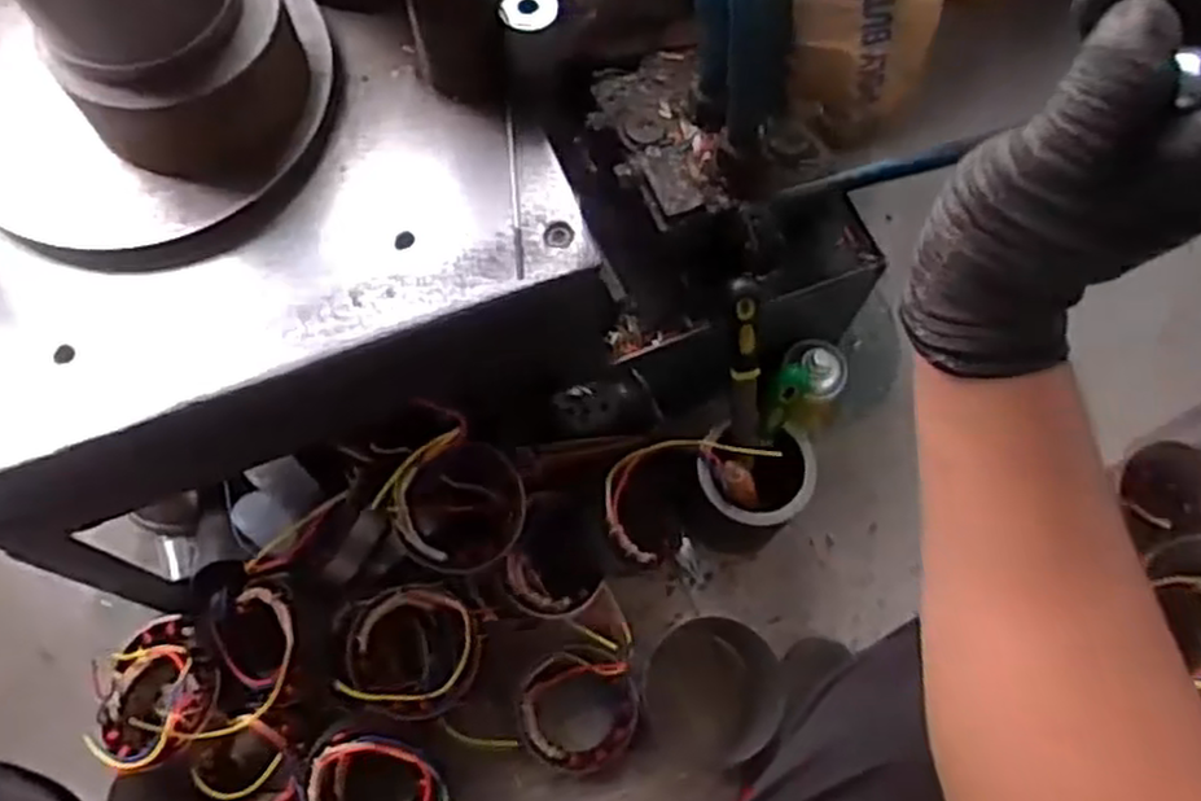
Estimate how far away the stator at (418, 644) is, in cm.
86.1
